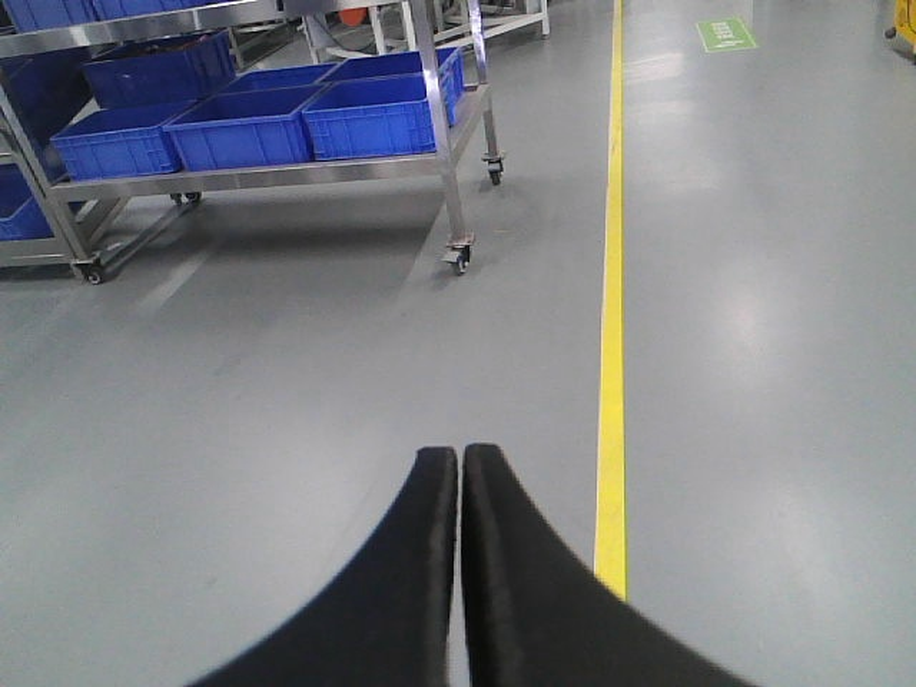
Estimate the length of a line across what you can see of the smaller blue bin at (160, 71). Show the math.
Actual size: about 51.7 cm
Endpoints: (89, 80), (232, 63)
Apparent size = sqrt((232 - 89)^2 + (80 - 63)^2) = 144 px
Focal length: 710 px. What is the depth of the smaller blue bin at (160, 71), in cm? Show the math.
Distance = focal length * actual size / apparent size = 710 * 51.7 / 144 = 254.9 cm
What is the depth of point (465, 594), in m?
0.113
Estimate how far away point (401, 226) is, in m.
2.680
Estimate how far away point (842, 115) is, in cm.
292.3
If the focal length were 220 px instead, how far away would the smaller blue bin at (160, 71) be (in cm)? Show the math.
Distance = focal length * actual size / apparent size = 220 * 51.7 / 144 = 79.0 cm
